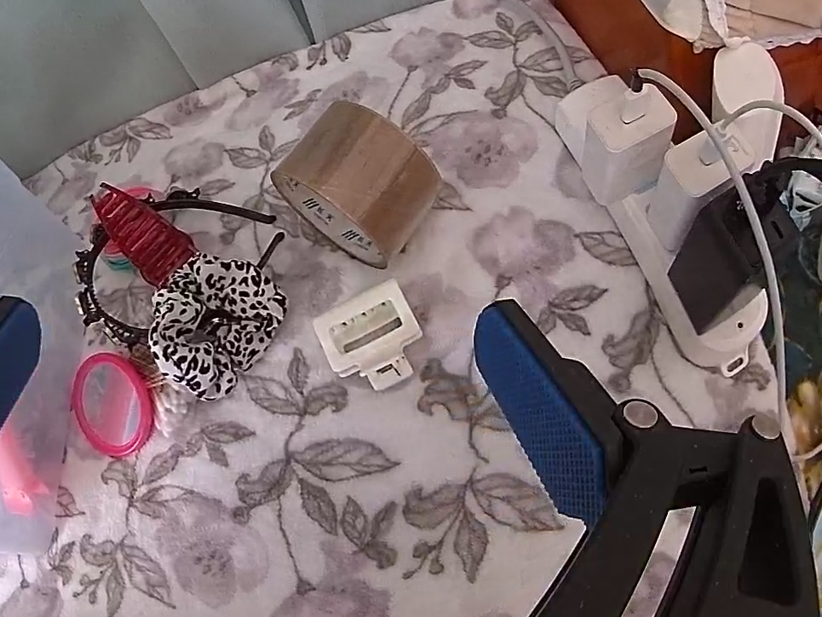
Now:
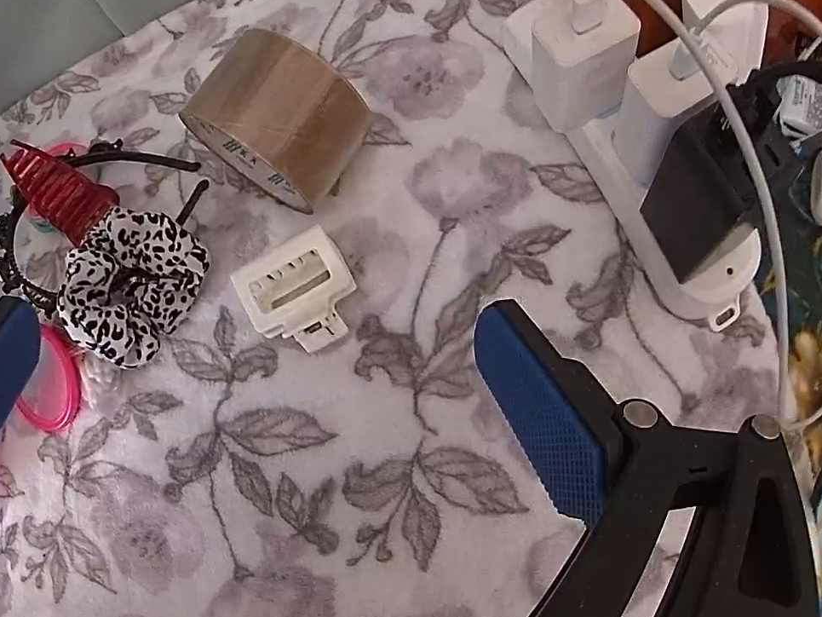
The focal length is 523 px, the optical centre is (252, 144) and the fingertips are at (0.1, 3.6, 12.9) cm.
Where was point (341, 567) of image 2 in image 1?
[397, 580]
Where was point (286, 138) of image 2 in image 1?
[371, 201]
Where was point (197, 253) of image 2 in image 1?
[278, 299]
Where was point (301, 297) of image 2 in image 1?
[375, 342]
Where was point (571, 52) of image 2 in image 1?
[619, 139]
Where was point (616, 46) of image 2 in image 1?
[656, 135]
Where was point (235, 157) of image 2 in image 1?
[312, 213]
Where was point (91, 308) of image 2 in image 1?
[180, 345]
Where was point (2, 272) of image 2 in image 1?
[83, 305]
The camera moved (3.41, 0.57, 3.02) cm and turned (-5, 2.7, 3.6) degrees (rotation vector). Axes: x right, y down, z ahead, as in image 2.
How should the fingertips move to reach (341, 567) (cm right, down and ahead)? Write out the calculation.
Same point in image 1: (397, 580)
Lens distortion: too large to triangulate
Depth by eye ≈ 16.5 cm
Right of the camera ≈ 3.8 cm
Down from the camera ≈ 18.0 cm
Offset = (right, down, depth) - fingertips = (3.8, 18.0, 16.5) - (0.1, 3.6, 12.9) = (3.7, 14.4, 3.6) cm
Between the fingers? no
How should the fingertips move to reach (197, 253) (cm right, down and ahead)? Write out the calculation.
Same point in image 1: (278, 299)
Lens distortion: small
Corrected for the turn = (278, 299) rotated by (5, -2.7, -3.6) degrees = (261, 249)
Disparity in x = 261 - 197 = 64 px
Pixels from centre = 261 - 252 = 9 px
Depth = (focal length * move right - pixels from centre * move ahead) / disparity = (523 * 3.41 - 9 * 3.02) / 64 = (1783.43 - 27.18) / 64 = 1756.25 / 64 = 27.4 cm
Right of the camera = (x - centre x) * depth / focal length = (197 - 252) * 27.4 / 523 = -2.9 cm
Down from the camera = (y - centre y) * depth / focal length = (253 - 144) * 27.4 / 523 = 5.7 cm
Offset = (right, down, depth) - fingertips = (-2.9, 5.7, 27.4) - (0.1, 3.6, 12.9) = (-3.0, 2.1, 14.5) cm
Between the fingers? no
